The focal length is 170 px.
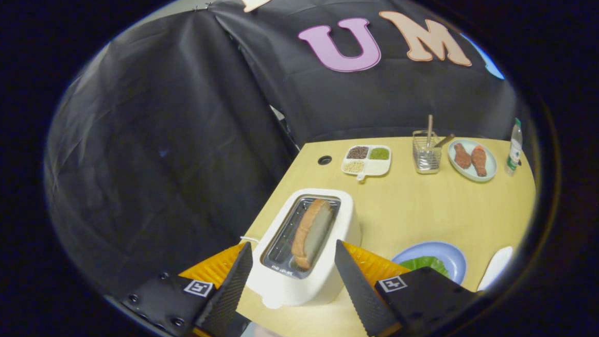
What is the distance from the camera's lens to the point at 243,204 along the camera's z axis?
639mm

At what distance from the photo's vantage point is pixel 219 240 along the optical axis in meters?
0.552

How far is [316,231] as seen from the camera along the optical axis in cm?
19.1

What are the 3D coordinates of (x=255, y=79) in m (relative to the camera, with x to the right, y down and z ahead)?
(-0.205, -0.489, 0.680)

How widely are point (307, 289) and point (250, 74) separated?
86.9 centimetres

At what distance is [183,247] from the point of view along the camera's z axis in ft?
1.428

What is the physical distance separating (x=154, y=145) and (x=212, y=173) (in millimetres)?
253

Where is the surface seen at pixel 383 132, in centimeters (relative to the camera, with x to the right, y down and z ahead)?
(39.8, -20.1, 71.9)

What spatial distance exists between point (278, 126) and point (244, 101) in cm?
22.4

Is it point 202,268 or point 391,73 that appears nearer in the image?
point 202,268

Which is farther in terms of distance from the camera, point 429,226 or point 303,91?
point 303,91

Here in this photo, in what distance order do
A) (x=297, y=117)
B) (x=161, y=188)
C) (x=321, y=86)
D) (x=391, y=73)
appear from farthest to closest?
1. (x=297, y=117)
2. (x=321, y=86)
3. (x=391, y=73)
4. (x=161, y=188)

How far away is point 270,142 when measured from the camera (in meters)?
0.748

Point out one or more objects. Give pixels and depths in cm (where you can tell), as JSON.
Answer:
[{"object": "white toaster", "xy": [317, 276], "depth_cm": 16.2}, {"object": "blue plate", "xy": [448, 253]}]

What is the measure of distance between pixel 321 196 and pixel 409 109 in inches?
25.89

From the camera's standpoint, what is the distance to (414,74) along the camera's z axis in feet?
1.511

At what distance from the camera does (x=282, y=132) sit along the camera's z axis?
82.5 centimetres

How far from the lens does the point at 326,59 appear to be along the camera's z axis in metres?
0.573
